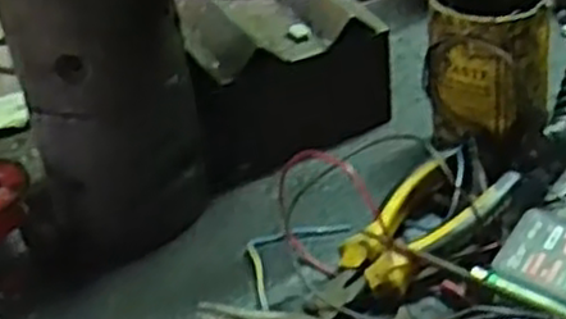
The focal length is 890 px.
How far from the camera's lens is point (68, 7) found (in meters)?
0.455

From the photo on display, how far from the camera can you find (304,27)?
0.580 metres

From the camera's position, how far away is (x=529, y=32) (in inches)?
19.60

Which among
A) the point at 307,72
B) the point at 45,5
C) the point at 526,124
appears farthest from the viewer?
the point at 307,72

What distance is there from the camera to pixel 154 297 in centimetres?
50.7

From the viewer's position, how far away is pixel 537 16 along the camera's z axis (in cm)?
50.0

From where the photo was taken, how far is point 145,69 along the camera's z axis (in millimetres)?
491

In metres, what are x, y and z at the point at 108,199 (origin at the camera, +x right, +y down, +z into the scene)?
(-0.096, 0.022, 0.524)

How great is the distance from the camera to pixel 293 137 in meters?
0.590

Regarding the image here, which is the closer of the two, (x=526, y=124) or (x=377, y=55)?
(x=526, y=124)

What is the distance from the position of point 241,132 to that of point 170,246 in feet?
0.276

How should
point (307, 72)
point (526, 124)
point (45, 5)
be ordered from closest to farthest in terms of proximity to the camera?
point (45, 5) < point (526, 124) < point (307, 72)

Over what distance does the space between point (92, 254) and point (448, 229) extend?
20.0 centimetres

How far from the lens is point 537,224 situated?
1.605ft

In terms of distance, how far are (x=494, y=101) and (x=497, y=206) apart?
7.1 cm

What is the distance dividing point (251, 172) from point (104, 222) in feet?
0.336

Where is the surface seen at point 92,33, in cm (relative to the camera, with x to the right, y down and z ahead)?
(-9.4, -6.4, 46.8)

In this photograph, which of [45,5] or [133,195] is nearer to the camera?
[45,5]

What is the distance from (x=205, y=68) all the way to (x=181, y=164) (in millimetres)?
64

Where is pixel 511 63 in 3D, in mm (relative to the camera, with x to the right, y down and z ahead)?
(132, -56, 502)

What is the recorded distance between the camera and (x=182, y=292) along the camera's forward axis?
19.92 inches

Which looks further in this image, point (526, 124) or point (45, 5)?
point (526, 124)

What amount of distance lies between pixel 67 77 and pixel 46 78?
0.44 inches
